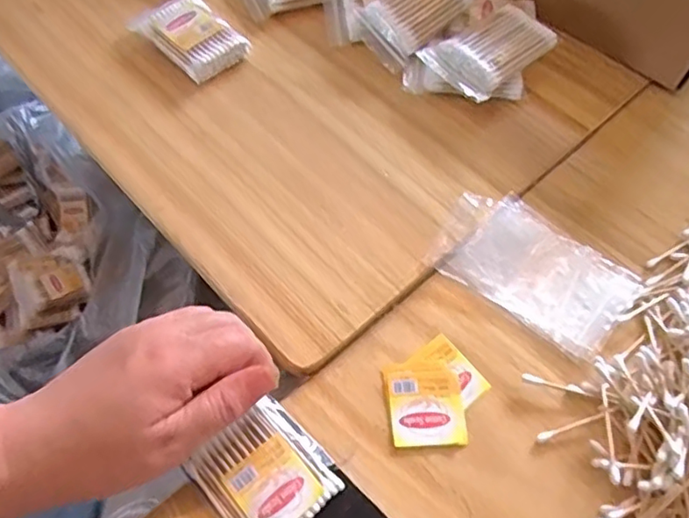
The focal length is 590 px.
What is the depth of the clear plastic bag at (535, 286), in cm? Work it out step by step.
Endpoints: (449, 217), (617, 322)
True size ≈ 12.9 cm
Size in pixels = √((617 - 449)² + (322 - 217)²) = 198 px
Depth = focal length · true size / size in pixels = 590 · 12.9 / 198 = 38.4 cm
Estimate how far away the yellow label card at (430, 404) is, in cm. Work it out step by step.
Endpoints: (425, 360), (424, 446)
True size ≈ 5.0 cm
Size in pixels = √((425 - 424)² + (446 - 360)²) = 86 px
Depth = focal length · true size / size in pixels = 590 · 5.0 / 86 = 34.3 cm
